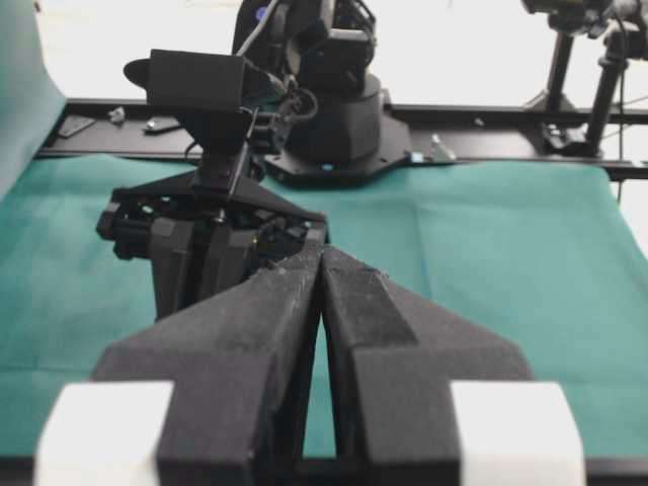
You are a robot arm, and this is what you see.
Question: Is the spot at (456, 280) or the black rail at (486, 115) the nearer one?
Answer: The spot at (456, 280).

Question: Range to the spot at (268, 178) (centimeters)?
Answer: 66.1cm.

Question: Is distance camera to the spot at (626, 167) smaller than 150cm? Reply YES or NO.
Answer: YES.

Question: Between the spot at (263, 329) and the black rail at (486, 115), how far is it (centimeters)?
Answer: 75.7cm.

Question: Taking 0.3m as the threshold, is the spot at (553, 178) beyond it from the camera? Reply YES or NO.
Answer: YES.

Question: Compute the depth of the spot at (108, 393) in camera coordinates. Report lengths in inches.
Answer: 2.2in.

